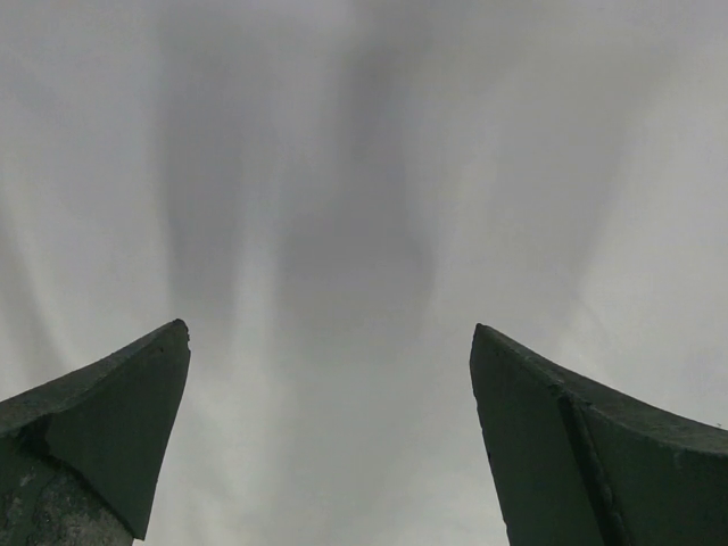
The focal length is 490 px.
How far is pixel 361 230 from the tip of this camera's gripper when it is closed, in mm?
41

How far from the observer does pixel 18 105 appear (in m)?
0.143

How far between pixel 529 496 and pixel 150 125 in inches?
5.73

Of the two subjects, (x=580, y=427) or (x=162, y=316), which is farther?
(x=162, y=316)

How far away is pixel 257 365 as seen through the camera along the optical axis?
0.182 metres

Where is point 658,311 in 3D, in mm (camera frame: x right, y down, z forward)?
(113, 15, 195)

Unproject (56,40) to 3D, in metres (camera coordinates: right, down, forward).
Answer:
(-0.091, -0.069, 0.139)

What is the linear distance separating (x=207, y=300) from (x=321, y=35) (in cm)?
9.5

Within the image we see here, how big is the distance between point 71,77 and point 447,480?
8.08 inches

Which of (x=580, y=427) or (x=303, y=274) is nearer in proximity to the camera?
(x=580, y=427)

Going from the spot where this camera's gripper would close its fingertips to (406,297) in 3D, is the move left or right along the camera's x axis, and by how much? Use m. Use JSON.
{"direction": "right", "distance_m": 0.026}

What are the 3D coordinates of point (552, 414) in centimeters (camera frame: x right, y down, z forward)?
(3.6, 2.7, 9.6)

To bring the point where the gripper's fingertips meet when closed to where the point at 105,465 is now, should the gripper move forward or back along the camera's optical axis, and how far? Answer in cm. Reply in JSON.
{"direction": "back", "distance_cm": 5.8}

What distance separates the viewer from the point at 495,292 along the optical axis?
184 mm

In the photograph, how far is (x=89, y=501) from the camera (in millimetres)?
84

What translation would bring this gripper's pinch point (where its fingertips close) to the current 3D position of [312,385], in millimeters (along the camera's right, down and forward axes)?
(-9, 24, 39)

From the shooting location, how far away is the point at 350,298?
178 millimetres

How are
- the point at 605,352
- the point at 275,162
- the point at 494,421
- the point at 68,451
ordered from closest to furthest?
1. the point at 68,451
2. the point at 494,421
3. the point at 275,162
4. the point at 605,352

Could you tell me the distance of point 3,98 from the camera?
142 mm

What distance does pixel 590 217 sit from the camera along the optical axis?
0.586 ft

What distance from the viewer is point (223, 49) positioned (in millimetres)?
146

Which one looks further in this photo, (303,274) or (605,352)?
(605,352)

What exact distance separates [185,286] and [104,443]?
0.085 m

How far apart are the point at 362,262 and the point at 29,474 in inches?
4.78

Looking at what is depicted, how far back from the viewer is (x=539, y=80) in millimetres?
160

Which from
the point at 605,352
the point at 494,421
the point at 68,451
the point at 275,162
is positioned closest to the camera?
the point at 68,451

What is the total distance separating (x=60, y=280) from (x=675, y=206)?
0.714ft
